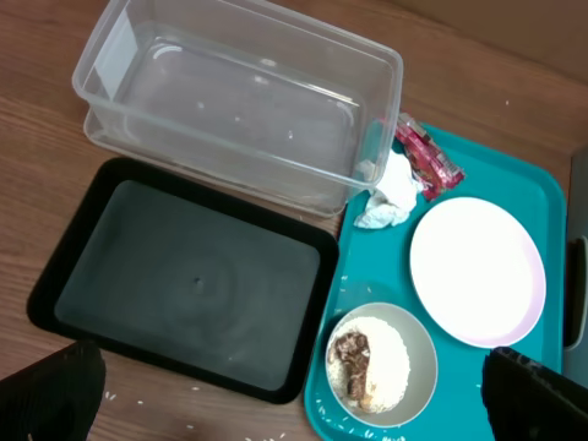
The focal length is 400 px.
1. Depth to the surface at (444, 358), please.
18.2 in
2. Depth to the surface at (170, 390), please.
15.5 in
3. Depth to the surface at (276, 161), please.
15.3 in
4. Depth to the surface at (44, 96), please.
18.1 in
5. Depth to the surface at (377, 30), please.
23.7 in
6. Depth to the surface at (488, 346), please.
18.3 in
